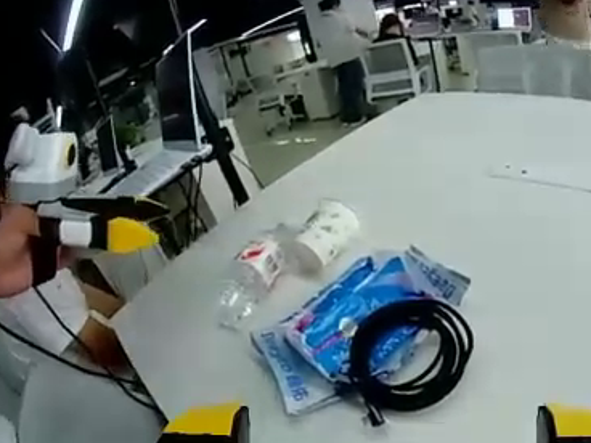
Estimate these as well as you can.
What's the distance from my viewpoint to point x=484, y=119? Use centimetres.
It's 73.1 cm away.

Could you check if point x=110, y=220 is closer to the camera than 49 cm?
Yes.

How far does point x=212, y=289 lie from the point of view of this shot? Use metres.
I'd say 0.504 m.

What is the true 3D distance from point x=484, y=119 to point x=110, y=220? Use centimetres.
Roughly 81.9 cm.

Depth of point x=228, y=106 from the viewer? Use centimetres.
Looks like 539.7 cm.

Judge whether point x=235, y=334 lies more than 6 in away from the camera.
Yes.

